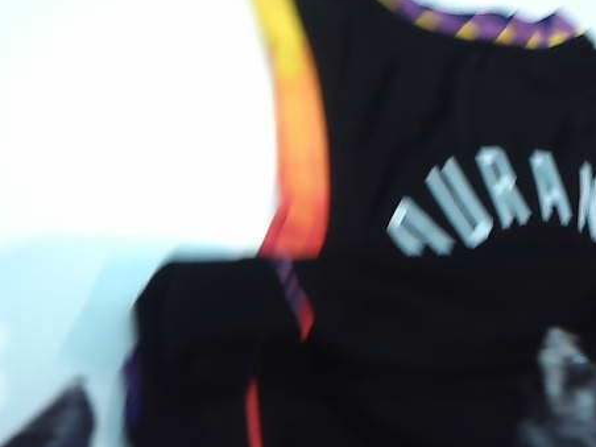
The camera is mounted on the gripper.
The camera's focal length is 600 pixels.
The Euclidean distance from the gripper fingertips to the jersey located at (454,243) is 20.4 centimetres.
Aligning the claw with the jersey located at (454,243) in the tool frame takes 5.4 centimetres to the right and 9.5 centimetres down.
